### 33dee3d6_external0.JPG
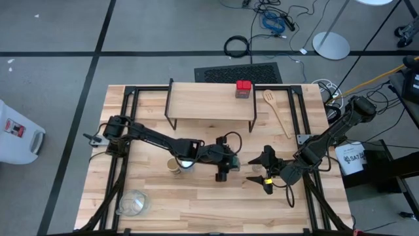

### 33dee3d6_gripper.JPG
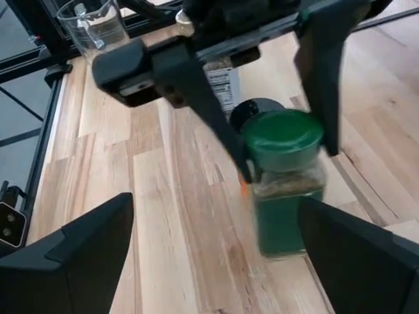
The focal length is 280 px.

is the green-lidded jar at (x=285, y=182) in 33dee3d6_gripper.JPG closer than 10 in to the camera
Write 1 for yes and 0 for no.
1
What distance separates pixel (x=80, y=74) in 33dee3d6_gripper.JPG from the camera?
21.6 in.
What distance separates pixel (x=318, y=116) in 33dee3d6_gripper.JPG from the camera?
6.5 in.
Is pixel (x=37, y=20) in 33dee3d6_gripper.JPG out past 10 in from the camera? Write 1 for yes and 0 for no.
1
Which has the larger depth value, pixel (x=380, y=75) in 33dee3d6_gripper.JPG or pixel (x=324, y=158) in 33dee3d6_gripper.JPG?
Pixel (x=380, y=75) in 33dee3d6_gripper.JPG.
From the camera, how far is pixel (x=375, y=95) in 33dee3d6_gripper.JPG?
14.2 in.
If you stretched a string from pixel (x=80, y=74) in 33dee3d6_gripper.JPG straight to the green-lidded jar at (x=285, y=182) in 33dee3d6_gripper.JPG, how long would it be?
20.5 in.
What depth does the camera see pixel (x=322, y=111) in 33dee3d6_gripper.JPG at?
6.3 in.
